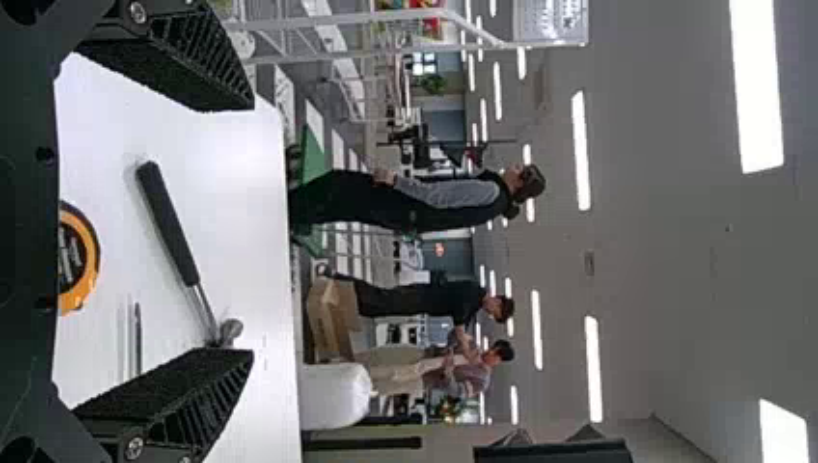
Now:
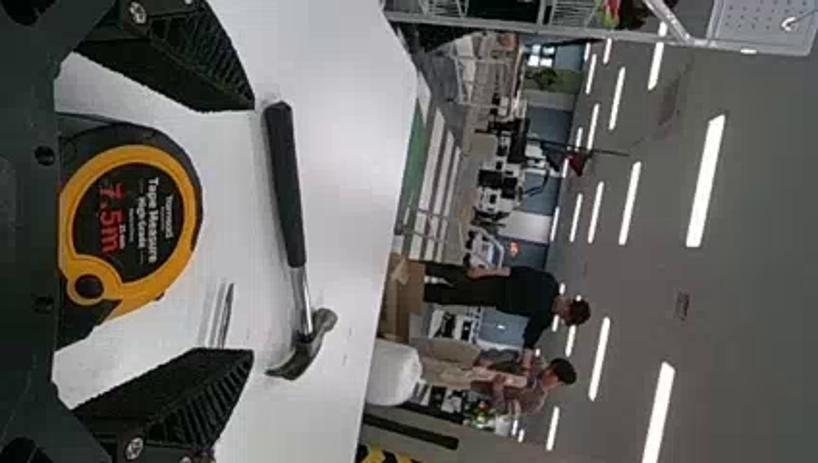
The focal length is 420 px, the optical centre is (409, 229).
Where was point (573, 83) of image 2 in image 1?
[459, 84]
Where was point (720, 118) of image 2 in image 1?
[579, 94]
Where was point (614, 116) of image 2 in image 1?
[499, 108]
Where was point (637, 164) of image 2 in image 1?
[526, 147]
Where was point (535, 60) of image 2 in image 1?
[419, 69]
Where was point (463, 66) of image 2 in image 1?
[349, 87]
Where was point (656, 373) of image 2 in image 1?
[583, 331]
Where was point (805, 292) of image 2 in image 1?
[670, 226]
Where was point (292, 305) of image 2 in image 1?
[197, 319]
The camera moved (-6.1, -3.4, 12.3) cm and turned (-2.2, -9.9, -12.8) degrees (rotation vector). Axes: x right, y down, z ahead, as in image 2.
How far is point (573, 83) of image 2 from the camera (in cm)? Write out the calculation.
In image 1: (459, 84)
Lens distortion: small
Without the rotation = (459, 84) rotated by (2.2, 9.9, 12.8) degrees = (571, 83)
Disparity in x = 571 − 573 = -2 px, too small to triangulate
Depth by eye ≈ 1007.4 cm
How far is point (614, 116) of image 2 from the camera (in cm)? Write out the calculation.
In image 1: (499, 108)
Lens distortion: small
Without the rotation = (499, 108) rotated by (2.2, 9.9, 12.8) degrees = (609, 116)
Disparity in x = 609 − 614 = -5 px, too small to triangulate
Depth by eye ≈ 835.9 cm
